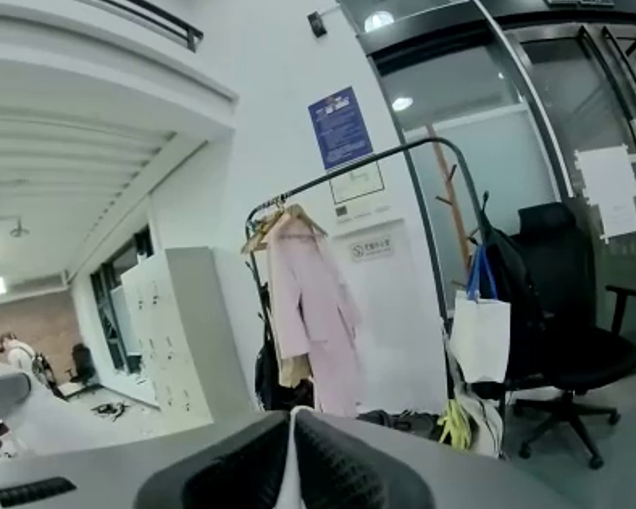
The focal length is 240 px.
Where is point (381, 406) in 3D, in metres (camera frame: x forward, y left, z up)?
(1.420, -0.446, -0.991)

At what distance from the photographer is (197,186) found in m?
1.991

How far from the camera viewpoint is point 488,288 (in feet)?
2.526

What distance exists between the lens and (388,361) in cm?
140.0

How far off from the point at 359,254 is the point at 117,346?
5.200 metres

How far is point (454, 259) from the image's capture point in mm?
1546

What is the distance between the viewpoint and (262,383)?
1201 millimetres

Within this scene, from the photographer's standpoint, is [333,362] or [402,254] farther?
[402,254]

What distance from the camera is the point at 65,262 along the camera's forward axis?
364.4 centimetres

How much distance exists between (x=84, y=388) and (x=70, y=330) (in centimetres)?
143.9

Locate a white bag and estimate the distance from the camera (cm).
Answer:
(480,336), 70.1 cm

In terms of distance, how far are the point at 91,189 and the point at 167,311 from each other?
1.888 metres

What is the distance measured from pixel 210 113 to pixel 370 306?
67.07 inches

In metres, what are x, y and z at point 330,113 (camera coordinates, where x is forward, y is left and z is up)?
(1.445, -0.086, 0.869)

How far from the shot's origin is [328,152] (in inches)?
57.78

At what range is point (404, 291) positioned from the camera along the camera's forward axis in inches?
53.29

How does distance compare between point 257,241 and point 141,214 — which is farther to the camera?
point 141,214

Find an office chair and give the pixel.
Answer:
(577, 343)

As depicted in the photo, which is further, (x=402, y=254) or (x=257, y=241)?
(x=402, y=254)
